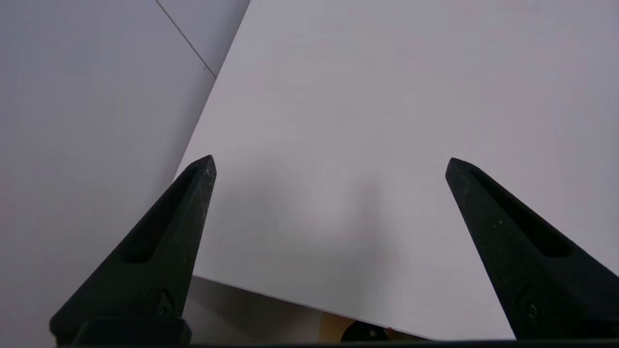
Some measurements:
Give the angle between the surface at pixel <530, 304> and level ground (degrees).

78

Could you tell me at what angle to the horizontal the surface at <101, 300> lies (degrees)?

35

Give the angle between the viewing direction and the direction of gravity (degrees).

30

